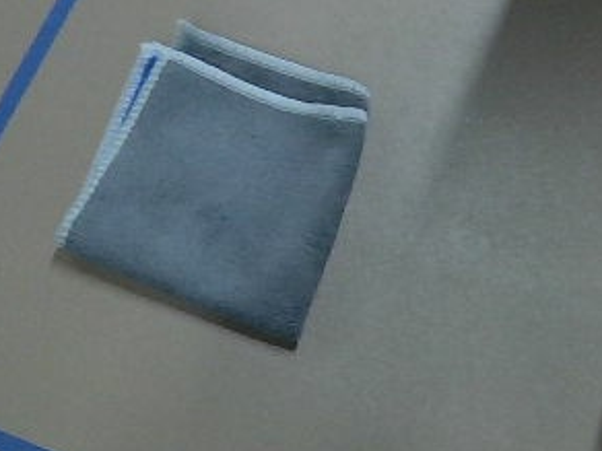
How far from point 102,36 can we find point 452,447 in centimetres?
27.6

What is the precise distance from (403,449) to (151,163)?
18.2cm

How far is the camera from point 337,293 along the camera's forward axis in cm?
45.5

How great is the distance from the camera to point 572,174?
0.48 meters

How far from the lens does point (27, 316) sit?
0.45 meters

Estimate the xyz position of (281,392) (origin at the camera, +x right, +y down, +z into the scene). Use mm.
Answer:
(-9, 77, 437)

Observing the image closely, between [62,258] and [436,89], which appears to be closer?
[62,258]

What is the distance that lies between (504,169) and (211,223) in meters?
0.15

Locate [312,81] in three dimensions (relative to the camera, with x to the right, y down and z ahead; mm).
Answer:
(6, -71, 484)

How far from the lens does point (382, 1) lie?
51.8 cm

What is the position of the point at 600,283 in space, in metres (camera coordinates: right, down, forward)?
(0.144, 0.028, 0.459)

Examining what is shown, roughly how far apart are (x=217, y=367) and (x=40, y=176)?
13.3 cm

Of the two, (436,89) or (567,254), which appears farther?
(436,89)

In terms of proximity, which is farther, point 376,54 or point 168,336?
point 376,54

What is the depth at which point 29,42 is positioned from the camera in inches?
19.94

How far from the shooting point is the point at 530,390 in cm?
43.9

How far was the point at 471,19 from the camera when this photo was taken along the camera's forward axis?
515 mm

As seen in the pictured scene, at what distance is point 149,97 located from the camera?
47.7 centimetres

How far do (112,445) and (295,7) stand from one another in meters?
0.25

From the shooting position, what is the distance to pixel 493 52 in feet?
1.66

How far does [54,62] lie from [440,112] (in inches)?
7.86
